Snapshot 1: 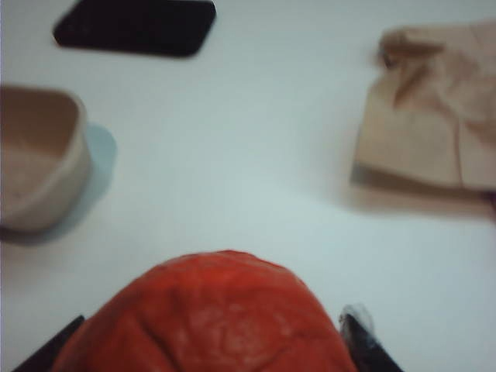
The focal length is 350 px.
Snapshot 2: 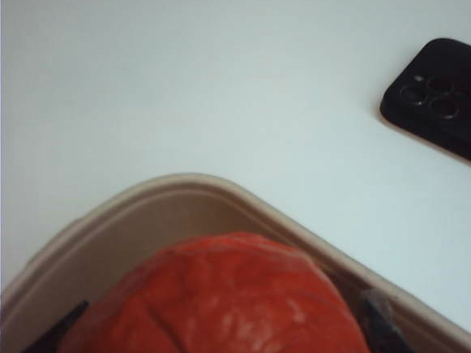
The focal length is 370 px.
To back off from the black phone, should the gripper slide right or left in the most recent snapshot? left
